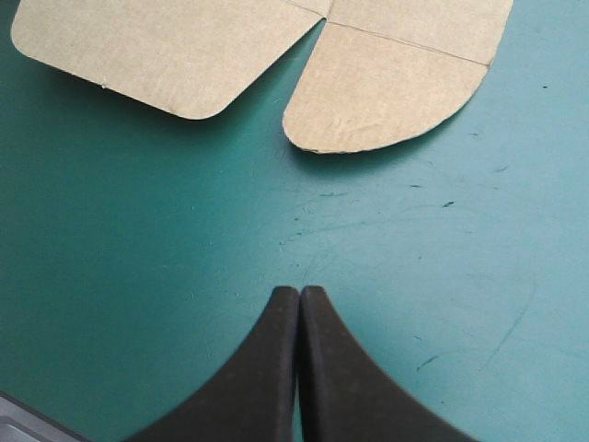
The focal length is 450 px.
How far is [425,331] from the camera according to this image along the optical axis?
8.83 inches

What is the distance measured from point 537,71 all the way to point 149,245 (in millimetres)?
232

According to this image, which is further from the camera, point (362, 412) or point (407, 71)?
point (407, 71)

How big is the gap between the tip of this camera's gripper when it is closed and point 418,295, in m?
0.124

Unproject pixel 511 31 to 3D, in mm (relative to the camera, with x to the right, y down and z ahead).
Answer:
(122, -94, 257)

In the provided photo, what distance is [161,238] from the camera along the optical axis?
0.253 meters

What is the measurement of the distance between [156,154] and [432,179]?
156 millimetres

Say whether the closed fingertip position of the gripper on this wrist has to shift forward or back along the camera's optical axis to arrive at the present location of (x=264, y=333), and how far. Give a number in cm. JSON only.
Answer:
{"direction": "back", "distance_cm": 3.0}

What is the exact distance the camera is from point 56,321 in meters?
0.249

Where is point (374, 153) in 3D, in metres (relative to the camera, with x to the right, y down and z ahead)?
(0.044, -0.025, 0.249)

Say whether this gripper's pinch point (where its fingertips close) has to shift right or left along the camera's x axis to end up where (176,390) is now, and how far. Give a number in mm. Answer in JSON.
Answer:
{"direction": "left", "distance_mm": 61}

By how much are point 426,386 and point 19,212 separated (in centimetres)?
24.3

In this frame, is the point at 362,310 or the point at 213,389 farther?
the point at 362,310

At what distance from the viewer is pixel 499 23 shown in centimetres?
25.5

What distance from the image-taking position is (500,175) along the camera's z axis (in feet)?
0.781

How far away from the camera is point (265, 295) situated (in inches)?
9.39

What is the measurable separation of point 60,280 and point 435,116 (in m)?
0.224

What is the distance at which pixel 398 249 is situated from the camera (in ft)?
0.773

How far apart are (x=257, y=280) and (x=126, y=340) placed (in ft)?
0.248

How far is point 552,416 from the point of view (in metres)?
0.209

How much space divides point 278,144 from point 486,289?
132 mm

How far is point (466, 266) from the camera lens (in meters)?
0.229

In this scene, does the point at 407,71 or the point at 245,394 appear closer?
the point at 245,394

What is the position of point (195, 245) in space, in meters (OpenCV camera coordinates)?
(-0.054, 0.025, 0.250)

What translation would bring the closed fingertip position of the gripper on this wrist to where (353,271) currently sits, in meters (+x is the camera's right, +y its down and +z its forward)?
(0.030, 0.005, 0.113)
